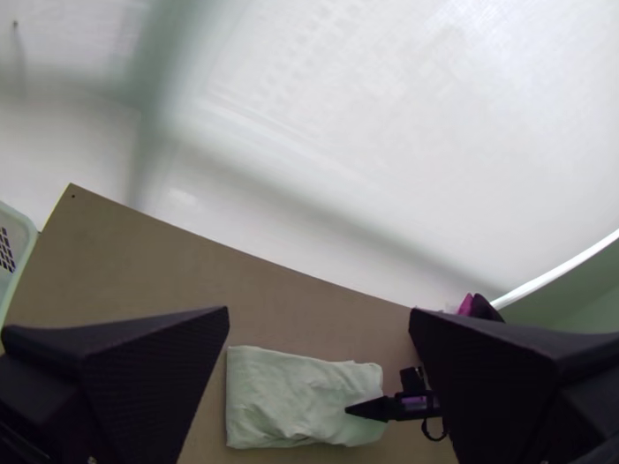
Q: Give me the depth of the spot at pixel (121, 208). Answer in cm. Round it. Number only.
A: 50
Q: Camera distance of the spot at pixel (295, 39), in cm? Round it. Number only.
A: 35
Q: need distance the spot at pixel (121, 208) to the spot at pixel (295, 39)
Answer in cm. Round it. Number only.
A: 42
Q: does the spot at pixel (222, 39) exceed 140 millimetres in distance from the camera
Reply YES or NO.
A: YES
